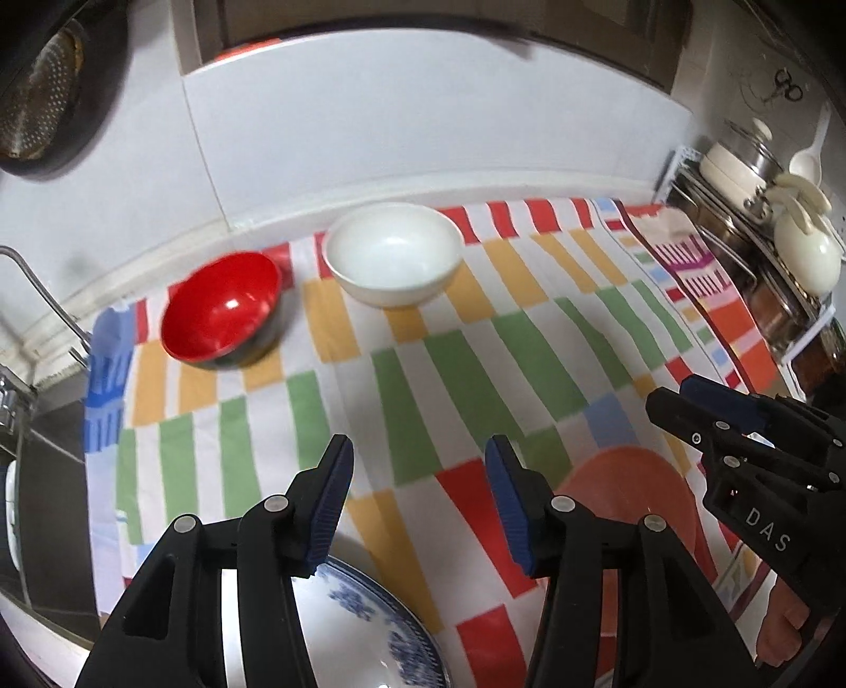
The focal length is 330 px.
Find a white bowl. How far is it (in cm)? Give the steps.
Position in the image: (389, 254)
Opposite edges: (323, 255), (461, 255)
Apparent span = 461 - 323 = 138 px
Real span ≈ 12.6 cm
Depth = focal length · real span / apparent span = 330 · 12.6 / 138 = 30.1 cm
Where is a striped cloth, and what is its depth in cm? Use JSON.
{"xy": [550, 337], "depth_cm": 29.1}
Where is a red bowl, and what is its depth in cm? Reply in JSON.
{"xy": [221, 314], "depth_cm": 26.7}
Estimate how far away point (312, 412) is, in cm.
24.6
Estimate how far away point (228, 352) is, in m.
0.204
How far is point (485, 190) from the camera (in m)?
0.374
